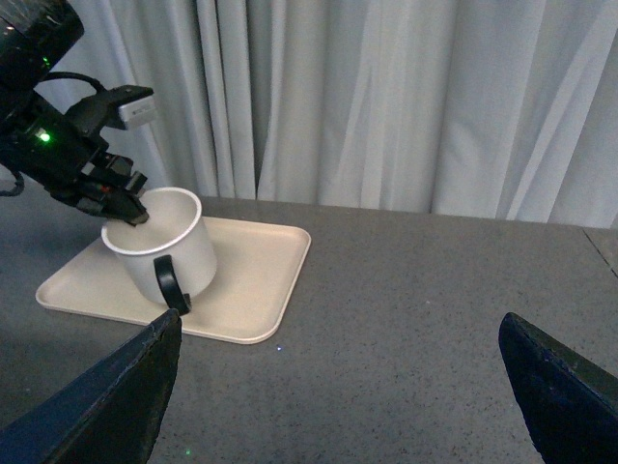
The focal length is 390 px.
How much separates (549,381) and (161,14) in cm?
63.3

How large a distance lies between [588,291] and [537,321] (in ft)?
0.335

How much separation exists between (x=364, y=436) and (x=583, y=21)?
492 mm

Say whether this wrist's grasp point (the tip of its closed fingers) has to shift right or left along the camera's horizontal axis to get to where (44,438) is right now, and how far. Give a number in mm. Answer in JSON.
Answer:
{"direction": "left", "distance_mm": 49}

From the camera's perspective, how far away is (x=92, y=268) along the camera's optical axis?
0.513m

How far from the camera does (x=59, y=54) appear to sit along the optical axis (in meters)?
0.294

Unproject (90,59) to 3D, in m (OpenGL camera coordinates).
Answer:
(-0.351, 0.284, -0.611)

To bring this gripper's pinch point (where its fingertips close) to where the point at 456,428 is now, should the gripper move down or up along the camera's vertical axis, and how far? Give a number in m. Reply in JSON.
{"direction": "down", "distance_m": 0.140}

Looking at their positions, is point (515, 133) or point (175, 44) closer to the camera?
point (515, 133)

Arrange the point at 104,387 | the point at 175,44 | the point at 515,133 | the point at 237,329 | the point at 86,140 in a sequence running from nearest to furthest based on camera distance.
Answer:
1. the point at 104,387
2. the point at 86,140
3. the point at 237,329
4. the point at 515,133
5. the point at 175,44

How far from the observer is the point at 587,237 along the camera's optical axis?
577 millimetres

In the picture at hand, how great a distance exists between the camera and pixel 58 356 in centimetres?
39.1

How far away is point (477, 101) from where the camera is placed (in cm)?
50.0

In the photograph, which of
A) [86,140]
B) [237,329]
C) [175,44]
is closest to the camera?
[86,140]

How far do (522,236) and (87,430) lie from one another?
2.057 ft

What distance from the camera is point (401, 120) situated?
55.5 cm

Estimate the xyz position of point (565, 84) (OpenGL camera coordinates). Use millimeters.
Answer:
(309, 183, -459)

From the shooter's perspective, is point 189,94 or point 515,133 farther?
point 189,94

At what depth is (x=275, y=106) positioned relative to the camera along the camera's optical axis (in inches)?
22.49

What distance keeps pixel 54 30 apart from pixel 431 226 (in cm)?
51.5

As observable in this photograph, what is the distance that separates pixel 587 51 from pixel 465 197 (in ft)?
0.746

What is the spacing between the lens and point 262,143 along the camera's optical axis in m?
0.628

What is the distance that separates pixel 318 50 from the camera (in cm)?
53.0

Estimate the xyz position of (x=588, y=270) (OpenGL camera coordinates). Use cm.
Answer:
(36.9, -4.4, -50.3)

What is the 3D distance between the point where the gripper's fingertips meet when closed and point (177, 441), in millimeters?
284

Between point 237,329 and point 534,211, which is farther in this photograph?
point 534,211

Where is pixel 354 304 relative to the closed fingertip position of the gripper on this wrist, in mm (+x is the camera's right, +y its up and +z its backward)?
(46, -57, -352)
